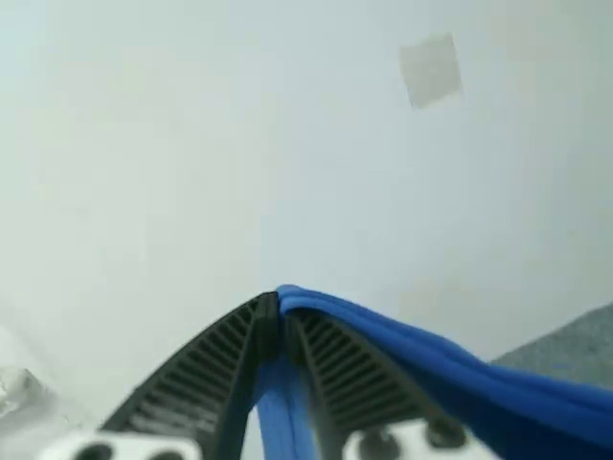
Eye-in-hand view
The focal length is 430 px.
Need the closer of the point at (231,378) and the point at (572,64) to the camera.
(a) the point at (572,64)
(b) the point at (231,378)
b
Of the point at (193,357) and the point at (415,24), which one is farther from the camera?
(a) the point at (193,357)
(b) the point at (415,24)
b
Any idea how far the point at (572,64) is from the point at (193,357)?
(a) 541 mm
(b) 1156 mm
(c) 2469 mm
a
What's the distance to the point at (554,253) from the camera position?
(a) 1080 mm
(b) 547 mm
b
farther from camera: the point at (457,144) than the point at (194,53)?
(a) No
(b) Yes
b
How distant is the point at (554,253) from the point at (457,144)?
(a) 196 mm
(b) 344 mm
a
